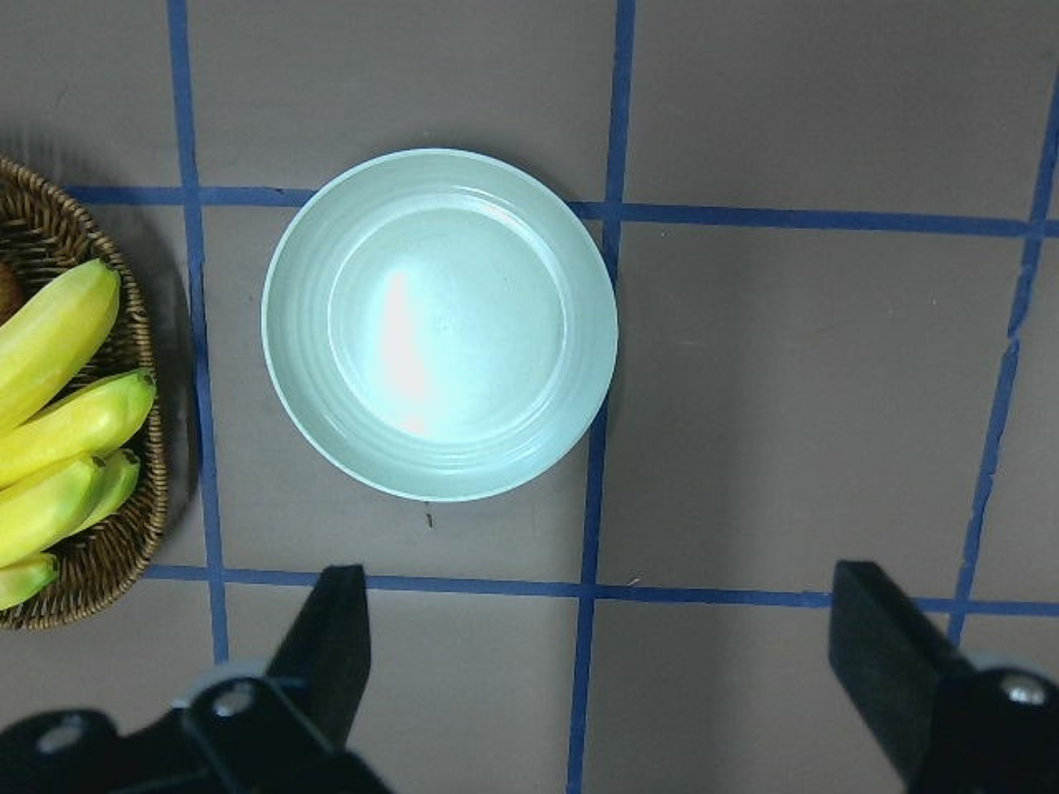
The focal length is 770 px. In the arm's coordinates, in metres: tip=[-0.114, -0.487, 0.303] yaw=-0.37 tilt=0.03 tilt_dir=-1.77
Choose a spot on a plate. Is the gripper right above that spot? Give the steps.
Plate: at (439, 318)
Spot straight below the gripper: (571, 342)
Offset right in the picture ≈ -0.077 m
Offset up in the picture ≈ 0.015 m
Picture right, in the arm's axes = (cos(yaw), sin(yaw)) = (cos(-0.37), sin(-0.37)) = (0.932, -0.362)
Picture up, in the arm's axes = (-sin(yaw), cos(yaw)) = (0.362, 0.932)
Move = offset right × picture right + offset up × picture up = -0.077 × (0.932, -0.362) + 0.015 × (0.362, 0.932) = (-0.066, 0.042) m
New position = tip + move = (-0.114, -0.487) + (-0.066, 0.042) = (-0.180, -0.445) m
Distance to move = √((-0.066)² + 0.042²) = 0.078 m
Lined up (within 0.02 m)? 0.078 ≥ 0.02, so no
